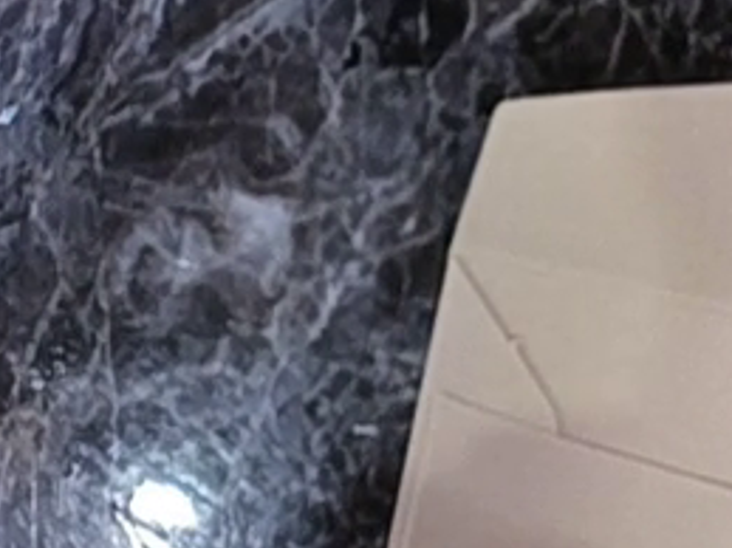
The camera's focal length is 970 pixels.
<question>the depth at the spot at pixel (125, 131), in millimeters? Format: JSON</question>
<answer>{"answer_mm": 102}</answer>
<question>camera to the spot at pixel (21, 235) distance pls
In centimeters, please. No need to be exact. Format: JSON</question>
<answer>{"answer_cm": 10}</answer>
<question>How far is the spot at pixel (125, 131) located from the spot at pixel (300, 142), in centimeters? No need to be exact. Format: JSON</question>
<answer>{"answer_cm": 2}</answer>
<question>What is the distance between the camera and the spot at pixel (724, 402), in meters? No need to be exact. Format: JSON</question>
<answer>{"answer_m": 0.10}</answer>
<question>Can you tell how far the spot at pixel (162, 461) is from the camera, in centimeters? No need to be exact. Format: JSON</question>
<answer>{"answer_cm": 10}</answer>
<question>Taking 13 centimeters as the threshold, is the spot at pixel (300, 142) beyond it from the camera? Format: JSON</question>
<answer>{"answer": false}</answer>
